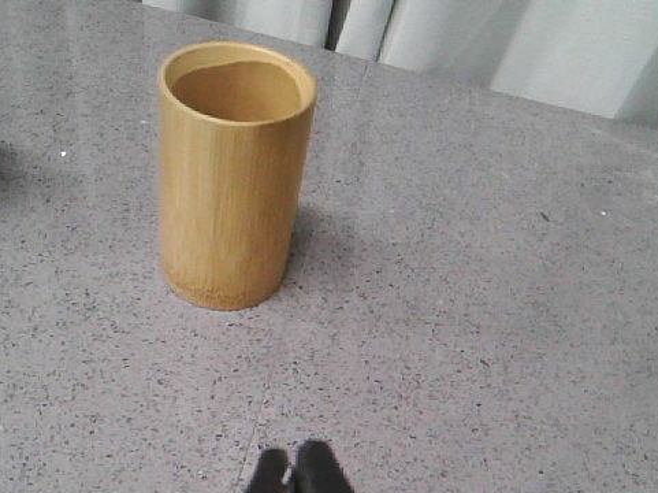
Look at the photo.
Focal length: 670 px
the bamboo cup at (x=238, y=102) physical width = 7.5 centimeters
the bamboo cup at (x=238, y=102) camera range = 38.5 centimeters
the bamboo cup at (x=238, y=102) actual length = 14.7 centimeters
